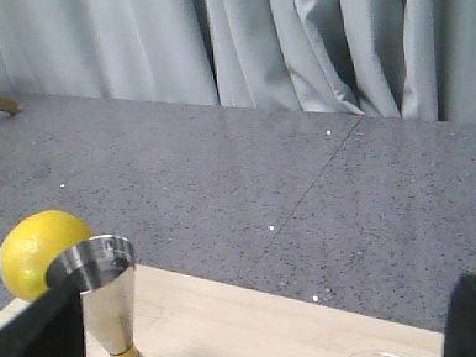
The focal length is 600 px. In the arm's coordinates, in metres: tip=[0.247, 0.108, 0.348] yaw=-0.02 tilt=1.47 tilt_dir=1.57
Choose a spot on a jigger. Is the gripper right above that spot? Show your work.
Jigger: at (101, 263)
Where the gripper would land: below the picture
Offset right in the picture ≈ -0.108 m
Offset up in the picture ≈ 0.172 m
Picture right, in the arm's axes = (cos(yaw), sin(yaw)) = (cos(-0.02), sin(-0.02)) = (1.000, -0.020)
Picture up, in the arm's axes = (-sin(yaw), cos(yaw)) = (0.020, 1.000)
Move = offset right × picture right + offset up × picture up = -0.108 × (1.000, -0.020) + 0.172 × (0.020, 1.000) = (-0.105, 0.174) m
Target = tip + move = (0.247, 0.108) + (-0.105, 0.174) = (0.142, 0.282) m
Distance to move = √((-0.105)² + 0.174²) = 0.203 m
Lined up (within 0.02 m)? 0.203 ≥ 0.02, so no
